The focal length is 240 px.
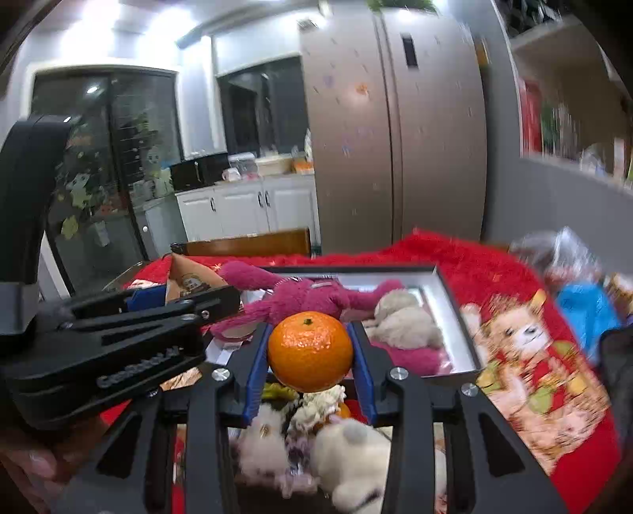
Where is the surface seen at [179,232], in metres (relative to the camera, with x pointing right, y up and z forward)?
(-1.287, 0.316, 2.155)

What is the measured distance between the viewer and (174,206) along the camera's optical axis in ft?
6.775

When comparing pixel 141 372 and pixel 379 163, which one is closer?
pixel 141 372

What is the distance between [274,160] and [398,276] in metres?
1.571

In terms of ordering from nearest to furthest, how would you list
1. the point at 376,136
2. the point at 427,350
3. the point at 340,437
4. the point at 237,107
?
1. the point at 340,437
2. the point at 427,350
3. the point at 376,136
4. the point at 237,107

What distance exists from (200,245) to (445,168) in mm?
1105

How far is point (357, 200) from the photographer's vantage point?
3.878 feet

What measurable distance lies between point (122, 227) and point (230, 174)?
3.350 feet

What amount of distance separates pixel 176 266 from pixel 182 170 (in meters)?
2.068

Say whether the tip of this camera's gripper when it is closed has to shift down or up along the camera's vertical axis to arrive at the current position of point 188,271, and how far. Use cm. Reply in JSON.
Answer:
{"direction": "up", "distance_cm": 3.2}

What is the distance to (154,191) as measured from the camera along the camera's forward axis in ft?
6.305

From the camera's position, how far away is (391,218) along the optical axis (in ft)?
3.864

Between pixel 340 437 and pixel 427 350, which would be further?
pixel 427 350

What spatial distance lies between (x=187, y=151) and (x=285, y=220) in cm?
133.8

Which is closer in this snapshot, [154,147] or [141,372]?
[141,372]

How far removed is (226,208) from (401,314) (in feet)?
6.040

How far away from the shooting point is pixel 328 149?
1.090 meters

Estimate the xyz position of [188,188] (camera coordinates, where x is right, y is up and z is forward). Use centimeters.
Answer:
(-104.1, 65.1, 183.5)

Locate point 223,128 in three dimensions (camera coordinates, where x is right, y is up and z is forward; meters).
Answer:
(-0.829, 1.300, 1.969)

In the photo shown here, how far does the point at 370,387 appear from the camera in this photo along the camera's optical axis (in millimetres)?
71

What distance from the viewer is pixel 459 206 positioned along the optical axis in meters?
1.039

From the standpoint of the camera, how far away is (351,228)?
4.143ft

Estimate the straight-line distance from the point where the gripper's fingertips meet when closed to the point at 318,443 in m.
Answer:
0.091

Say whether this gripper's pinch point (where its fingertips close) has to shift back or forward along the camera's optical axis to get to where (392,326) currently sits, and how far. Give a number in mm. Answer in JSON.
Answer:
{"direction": "forward", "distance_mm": 101}

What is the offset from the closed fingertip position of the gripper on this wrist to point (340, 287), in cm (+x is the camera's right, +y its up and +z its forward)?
(3.6, 0.8, 16.6)

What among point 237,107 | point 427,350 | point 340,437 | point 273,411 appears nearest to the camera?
point 340,437

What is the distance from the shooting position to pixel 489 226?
1.037m
